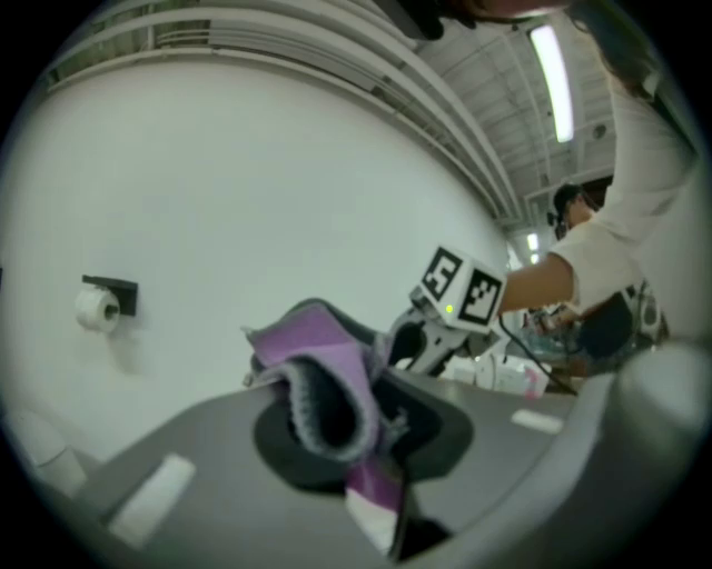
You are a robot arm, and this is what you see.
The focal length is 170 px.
Operator: Quick one: depth of the point at x=495, y=337?
Robot: Roughly 20.4 cm.
Operator: Are the camera and the point at x=446, y=291 separated by more than 10 cm? Yes or no?
Robot: Yes
Operator: What's the distance to the point at x=227, y=157 from the camera position?
Robot: Estimated at 43.5 cm.
Operator: Which is farther from the spot the photo was taken from, the point at x=453, y=192 or the point at x=395, y=298?
Robot: The point at x=453, y=192 is further away.
